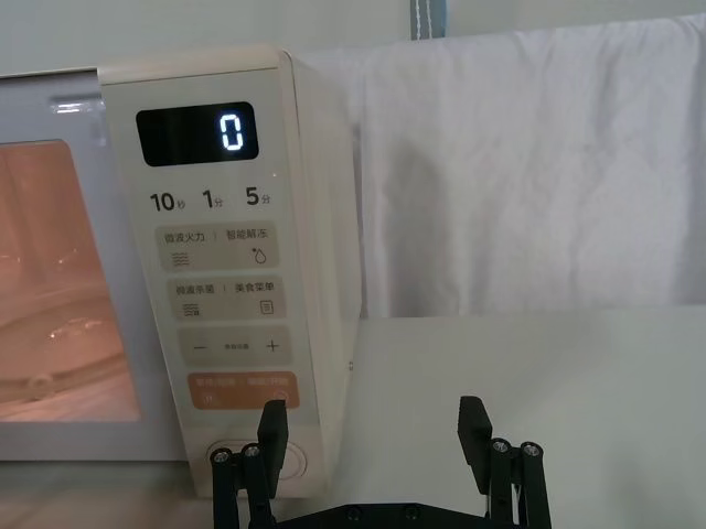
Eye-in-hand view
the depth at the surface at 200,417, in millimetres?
235
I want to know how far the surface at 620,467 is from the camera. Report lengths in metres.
0.275
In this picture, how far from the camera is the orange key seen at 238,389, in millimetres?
228
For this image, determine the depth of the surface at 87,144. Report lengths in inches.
7.6
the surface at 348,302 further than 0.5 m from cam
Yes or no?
No.
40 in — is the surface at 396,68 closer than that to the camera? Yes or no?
Yes.
